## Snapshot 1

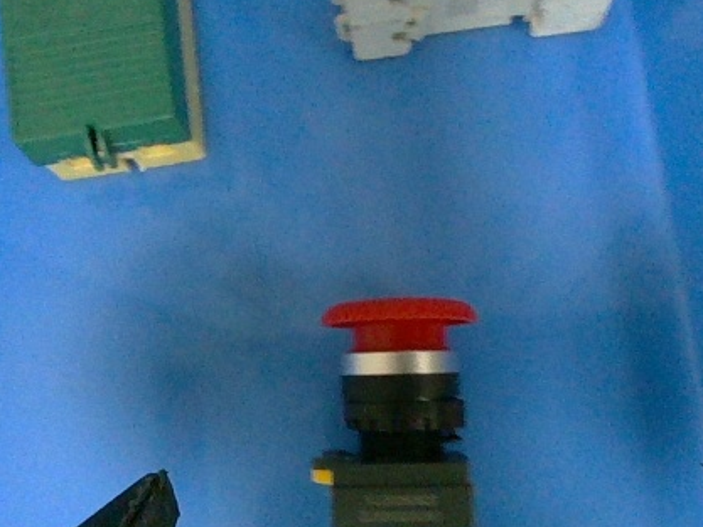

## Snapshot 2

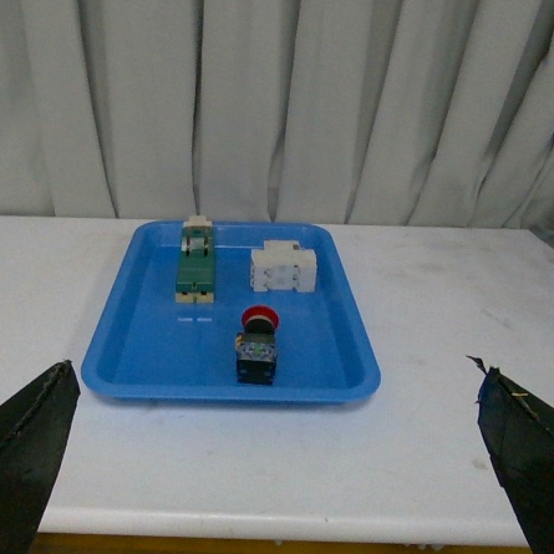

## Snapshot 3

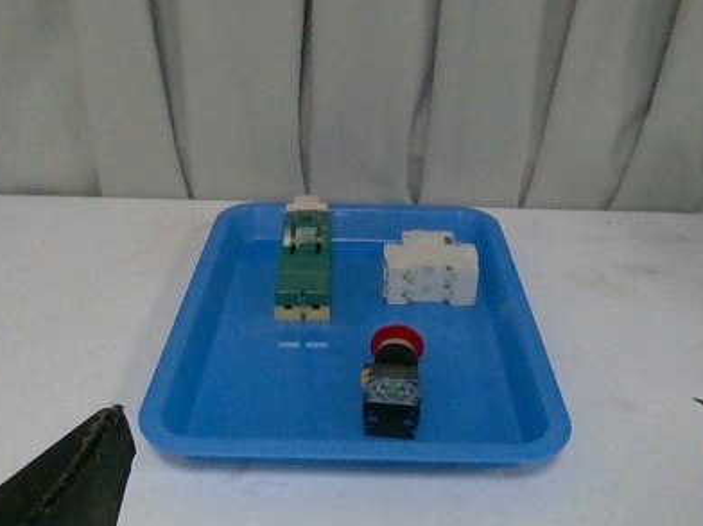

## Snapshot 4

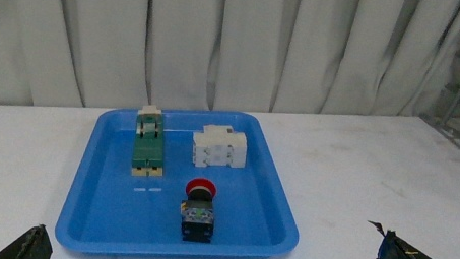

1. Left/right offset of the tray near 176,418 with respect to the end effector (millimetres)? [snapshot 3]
left: 115 mm
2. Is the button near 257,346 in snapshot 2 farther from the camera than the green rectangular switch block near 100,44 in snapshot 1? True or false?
true
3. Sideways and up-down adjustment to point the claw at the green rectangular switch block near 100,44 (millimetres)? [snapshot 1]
left: 79 mm; up: 49 mm
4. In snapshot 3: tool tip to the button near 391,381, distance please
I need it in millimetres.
about 361 mm
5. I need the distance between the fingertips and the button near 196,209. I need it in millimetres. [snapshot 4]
about 363 mm
